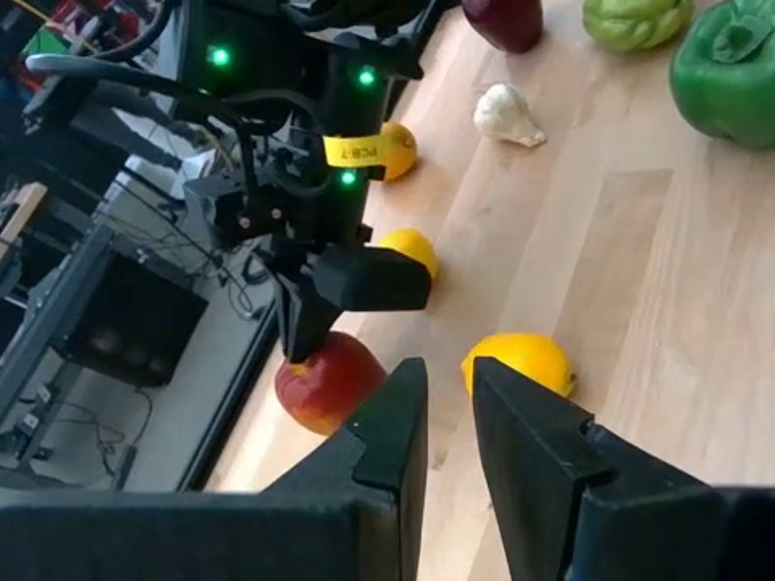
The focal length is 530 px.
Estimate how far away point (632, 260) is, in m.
0.35
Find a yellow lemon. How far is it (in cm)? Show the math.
Location: (412, 241)
Opposite edges: (390, 233), (436, 262)
Span in pixels = √((436 − 390)² + (262 − 233)²) = 54 px
Actual span ≈ 4.7 cm
Distance = focal length × actual span ÷ span in pixels = 530 × 4.7 ÷ 54 = 46.1 cm
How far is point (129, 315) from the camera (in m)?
2.41
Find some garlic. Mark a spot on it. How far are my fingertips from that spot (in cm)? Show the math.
Where the fingertips would meet: pixel (445, 387), depth ≈ 11.0 cm
Garlic: pixel (501, 110), depth ≈ 45.4 cm
Ahead = object depth − fingertip depth = 45.4 − 11.0 = 34.4 cm
Right of the fingertips ≈ 8.1 cm
Down from the fingertips ≈ -18.1 cm
Total distance = √(ahead² + right² + down²) = √(34.4² + 8.1² + (-18.1)²) = 39.7 cm
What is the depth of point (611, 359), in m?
0.33
